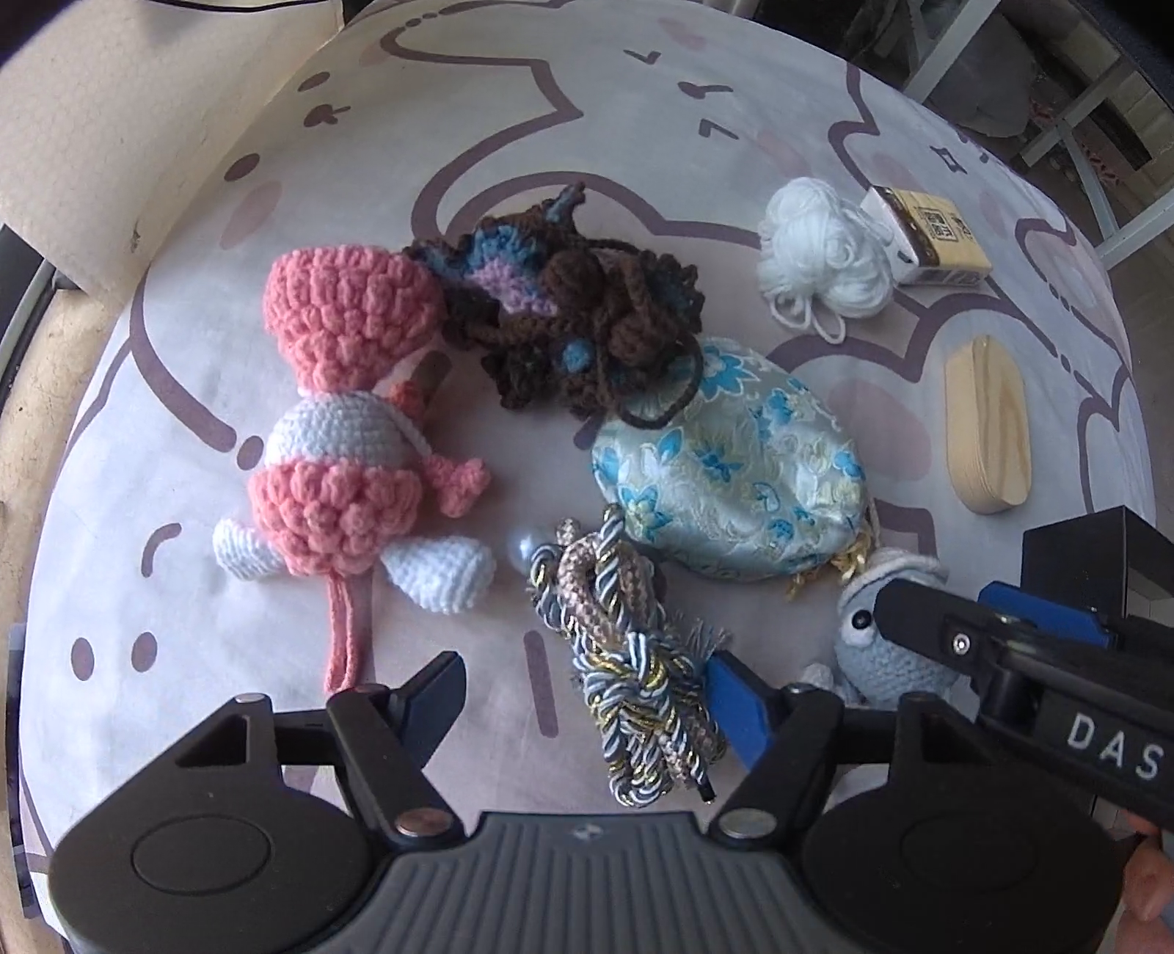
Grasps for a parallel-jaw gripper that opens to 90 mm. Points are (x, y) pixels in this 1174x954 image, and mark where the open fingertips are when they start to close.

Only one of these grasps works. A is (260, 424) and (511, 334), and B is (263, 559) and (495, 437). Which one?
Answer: B

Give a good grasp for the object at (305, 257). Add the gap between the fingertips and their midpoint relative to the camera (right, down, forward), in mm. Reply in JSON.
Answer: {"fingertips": [[444, 230], [486, 395]], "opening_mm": 71, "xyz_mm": [-40, -76, 164]}

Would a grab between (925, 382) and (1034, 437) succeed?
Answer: Yes

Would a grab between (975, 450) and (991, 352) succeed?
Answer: No

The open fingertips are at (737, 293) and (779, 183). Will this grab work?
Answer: No

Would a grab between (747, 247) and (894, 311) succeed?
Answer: Yes

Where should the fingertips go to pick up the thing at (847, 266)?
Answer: [[739, 206], [894, 327]]

